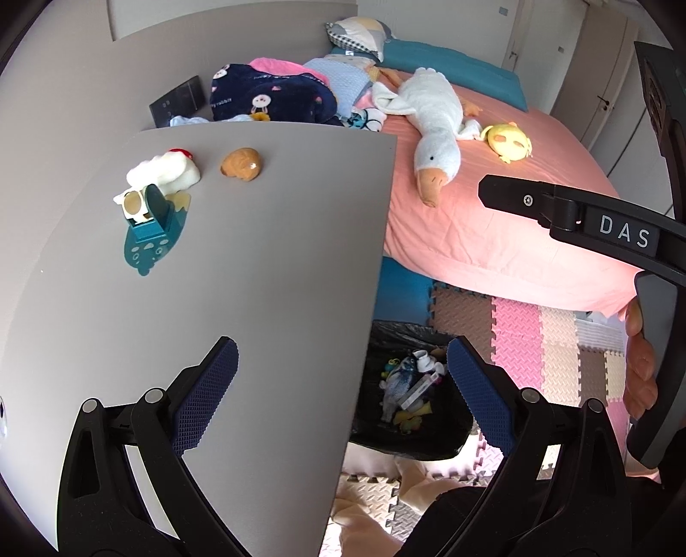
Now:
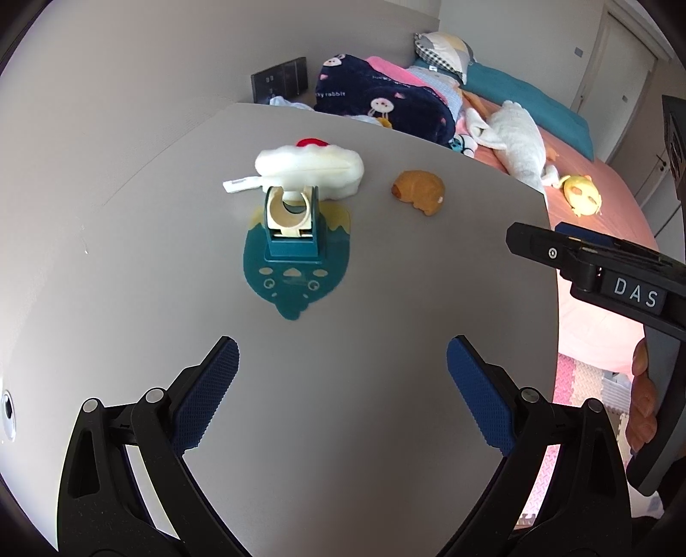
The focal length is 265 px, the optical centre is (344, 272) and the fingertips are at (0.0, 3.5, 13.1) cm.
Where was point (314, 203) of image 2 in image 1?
[149, 195]
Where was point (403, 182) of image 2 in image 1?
[226, 161]
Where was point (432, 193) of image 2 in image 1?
[243, 163]
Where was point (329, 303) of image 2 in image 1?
[168, 259]
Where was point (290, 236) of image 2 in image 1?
[142, 221]
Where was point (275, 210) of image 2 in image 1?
[130, 206]
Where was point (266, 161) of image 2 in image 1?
[131, 175]
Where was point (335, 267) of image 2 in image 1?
[173, 235]
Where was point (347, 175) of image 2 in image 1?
[176, 170]
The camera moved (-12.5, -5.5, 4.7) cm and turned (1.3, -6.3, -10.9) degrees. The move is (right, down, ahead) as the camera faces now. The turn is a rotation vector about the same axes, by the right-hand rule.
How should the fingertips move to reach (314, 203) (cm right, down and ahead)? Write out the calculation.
In image 1: (149, 195)
Lens distortion: too large to triangulate
Depth ≈ 15.8 cm
Right of the camera ≈ -1.8 cm
Down from the camera ≈ -4.3 cm
Offset = (right, down, depth) - fingertips = (-1.8, -4.3, 15.8) - (0.0, 3.5, 13.1) = (-1.8, -7.8, 2.7) cm
Is that point where the fingertips would close? no
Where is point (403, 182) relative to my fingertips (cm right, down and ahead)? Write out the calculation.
In image 1: (226, 161)
Lens distortion: too large to triangulate
Depth ≈ 21.1 cm
Right of the camera ≈ 5.0 cm
Down from the camera ≈ -7.7 cm
Offset = (right, down, depth) - fingertips = (5.0, -7.7, 21.1) - (0.0, 3.5, 13.1) = (5.0, -11.2, 8.0) cm
Is that point where the fingertips would close? no
